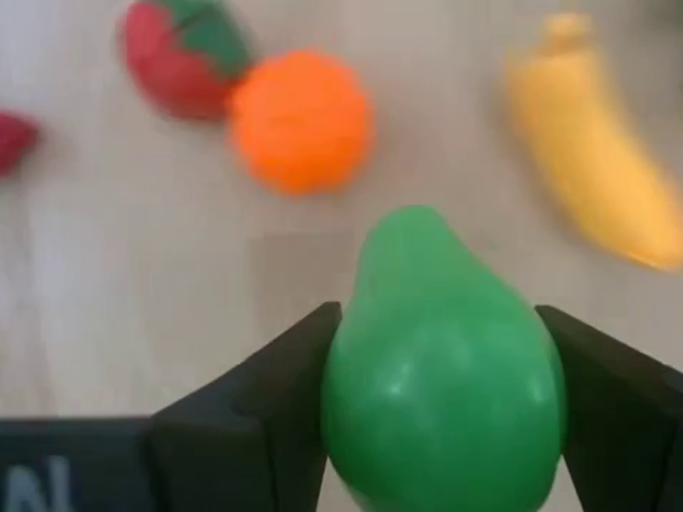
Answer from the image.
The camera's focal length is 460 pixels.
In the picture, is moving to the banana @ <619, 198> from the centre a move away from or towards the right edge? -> towards
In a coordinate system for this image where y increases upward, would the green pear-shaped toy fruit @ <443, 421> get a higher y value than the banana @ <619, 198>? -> no
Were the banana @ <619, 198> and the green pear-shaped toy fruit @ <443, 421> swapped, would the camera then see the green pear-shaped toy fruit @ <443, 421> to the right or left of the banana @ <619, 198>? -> right
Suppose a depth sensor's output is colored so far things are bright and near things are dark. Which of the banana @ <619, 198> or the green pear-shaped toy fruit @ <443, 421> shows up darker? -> the green pear-shaped toy fruit
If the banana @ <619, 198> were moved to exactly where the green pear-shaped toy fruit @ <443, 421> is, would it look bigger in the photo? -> yes
